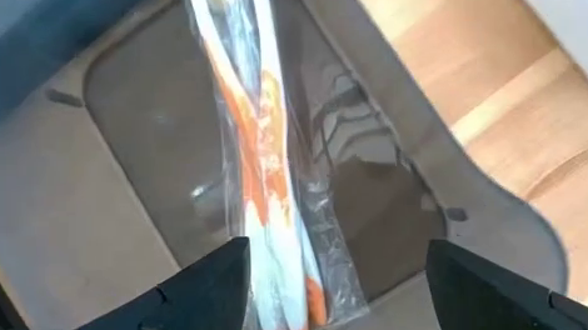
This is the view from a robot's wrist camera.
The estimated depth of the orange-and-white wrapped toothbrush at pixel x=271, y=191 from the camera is 6 inches.
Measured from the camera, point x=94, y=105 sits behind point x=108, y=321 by 6 inches.
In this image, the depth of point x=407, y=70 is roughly 7 inches.
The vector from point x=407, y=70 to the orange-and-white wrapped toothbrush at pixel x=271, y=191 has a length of 3 inches.
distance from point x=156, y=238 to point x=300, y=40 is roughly 5 inches
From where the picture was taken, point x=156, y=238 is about 8 inches away.
